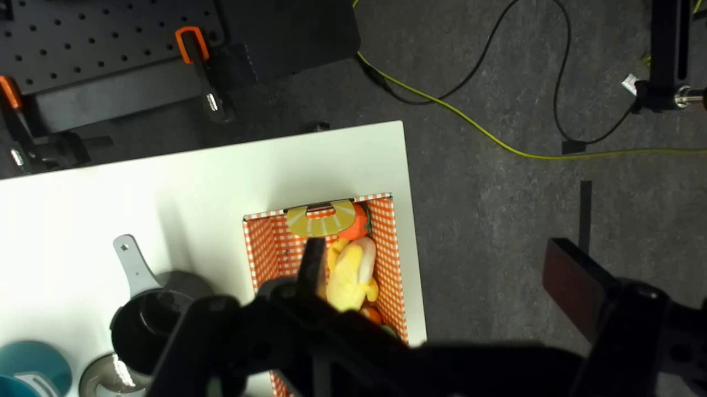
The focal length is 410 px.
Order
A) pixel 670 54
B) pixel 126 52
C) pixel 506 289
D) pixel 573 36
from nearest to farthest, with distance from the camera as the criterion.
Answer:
pixel 670 54
pixel 126 52
pixel 573 36
pixel 506 289

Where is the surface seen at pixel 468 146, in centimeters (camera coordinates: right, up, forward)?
(39.3, 18.4, 141.7)

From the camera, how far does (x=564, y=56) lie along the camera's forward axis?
1.405 meters

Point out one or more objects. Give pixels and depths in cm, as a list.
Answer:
- soft yellow plush banana (348, 282): 53.2 cm
- floor (496, 221): 149.4 cm

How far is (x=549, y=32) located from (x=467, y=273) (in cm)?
89.3

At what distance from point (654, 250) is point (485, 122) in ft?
3.017

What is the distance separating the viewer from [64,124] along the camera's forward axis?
489 mm

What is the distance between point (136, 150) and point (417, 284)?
3.495 feet

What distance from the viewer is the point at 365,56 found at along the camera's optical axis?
1.303 m

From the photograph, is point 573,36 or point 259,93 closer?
point 259,93

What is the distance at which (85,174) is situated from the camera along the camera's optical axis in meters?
0.519

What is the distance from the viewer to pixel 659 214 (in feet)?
5.262

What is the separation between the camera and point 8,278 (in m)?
0.519

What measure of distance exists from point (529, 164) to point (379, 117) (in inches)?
22.95

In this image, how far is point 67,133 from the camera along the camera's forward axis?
52.6 centimetres

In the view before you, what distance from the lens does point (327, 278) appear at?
56.1 cm

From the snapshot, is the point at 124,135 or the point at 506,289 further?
the point at 506,289

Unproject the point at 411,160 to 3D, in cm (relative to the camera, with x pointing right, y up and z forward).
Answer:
(19.4, 13.5, 139.8)
